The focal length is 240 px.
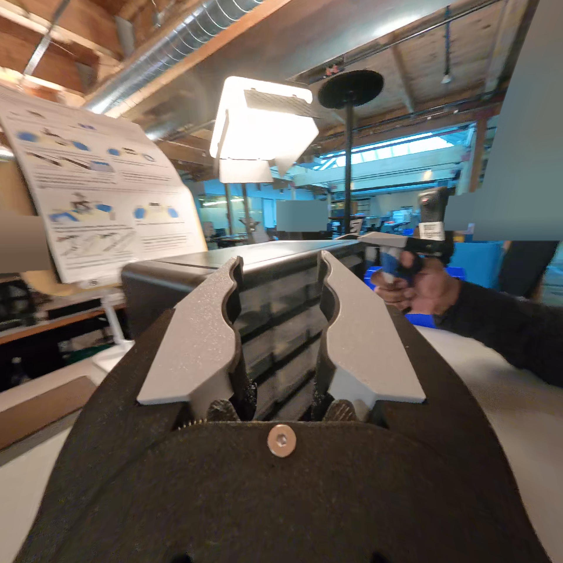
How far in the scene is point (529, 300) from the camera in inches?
14.00

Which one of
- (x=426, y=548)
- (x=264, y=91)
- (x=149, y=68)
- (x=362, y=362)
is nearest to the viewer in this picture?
(x=426, y=548)

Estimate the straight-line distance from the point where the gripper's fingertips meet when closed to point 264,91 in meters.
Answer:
0.55

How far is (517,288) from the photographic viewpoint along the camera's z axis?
1096 millimetres

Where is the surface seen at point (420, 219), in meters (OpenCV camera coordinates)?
(0.234, -0.104, 0.398)

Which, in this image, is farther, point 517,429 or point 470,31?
point 470,31

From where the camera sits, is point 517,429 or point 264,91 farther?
point 264,91

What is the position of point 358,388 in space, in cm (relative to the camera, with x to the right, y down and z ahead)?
(2.1, 2.9, 6.5)

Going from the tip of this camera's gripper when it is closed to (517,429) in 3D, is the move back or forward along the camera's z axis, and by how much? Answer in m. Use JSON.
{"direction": "forward", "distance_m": 0.121}

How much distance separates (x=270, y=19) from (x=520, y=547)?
310.4 cm

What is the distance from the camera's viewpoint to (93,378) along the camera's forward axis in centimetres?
41.1

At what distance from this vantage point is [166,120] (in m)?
3.63

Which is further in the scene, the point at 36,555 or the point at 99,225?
the point at 99,225

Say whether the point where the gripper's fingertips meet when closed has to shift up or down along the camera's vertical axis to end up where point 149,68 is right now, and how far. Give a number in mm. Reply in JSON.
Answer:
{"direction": "up", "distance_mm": 2090}

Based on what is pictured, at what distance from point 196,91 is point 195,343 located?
13.491ft

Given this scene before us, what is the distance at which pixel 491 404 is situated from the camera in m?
0.31

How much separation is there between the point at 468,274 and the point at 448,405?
98.8 cm

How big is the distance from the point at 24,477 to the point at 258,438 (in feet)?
1.22

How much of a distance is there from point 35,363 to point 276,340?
2.16 m

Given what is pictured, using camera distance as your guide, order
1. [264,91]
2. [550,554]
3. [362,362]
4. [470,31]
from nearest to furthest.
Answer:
[362,362]
[550,554]
[264,91]
[470,31]

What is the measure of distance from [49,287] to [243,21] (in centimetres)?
278.5

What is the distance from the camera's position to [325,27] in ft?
6.13

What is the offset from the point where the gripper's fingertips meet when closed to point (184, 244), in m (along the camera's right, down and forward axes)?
(-0.240, -0.075, 0.430)

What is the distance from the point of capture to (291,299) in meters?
0.23

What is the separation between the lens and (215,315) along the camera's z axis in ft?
0.29

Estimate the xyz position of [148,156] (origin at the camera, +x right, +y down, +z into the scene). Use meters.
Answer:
(-0.325, -0.306, 0.579)

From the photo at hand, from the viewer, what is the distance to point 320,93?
150.6 centimetres
